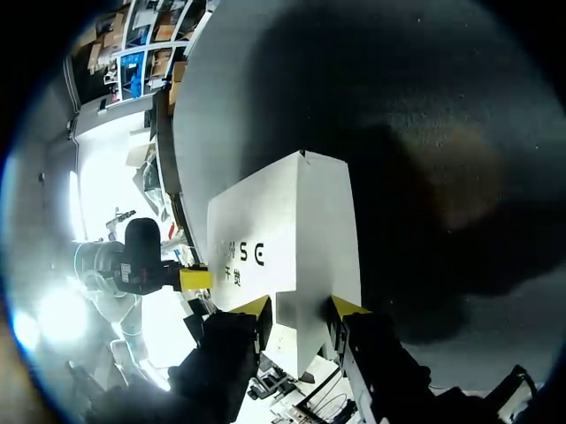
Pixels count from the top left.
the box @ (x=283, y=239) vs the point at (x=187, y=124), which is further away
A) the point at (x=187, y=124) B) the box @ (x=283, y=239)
A

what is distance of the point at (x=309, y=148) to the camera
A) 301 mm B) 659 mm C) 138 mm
C

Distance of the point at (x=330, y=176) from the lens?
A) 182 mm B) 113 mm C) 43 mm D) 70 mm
B

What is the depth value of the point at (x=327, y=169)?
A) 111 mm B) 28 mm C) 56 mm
A

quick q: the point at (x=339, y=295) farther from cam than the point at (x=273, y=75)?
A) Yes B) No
B

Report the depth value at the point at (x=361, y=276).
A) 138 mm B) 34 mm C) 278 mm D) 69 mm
A

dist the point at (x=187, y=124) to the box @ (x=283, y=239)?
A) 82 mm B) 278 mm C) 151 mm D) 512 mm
D

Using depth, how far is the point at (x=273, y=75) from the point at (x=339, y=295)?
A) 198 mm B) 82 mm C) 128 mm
A

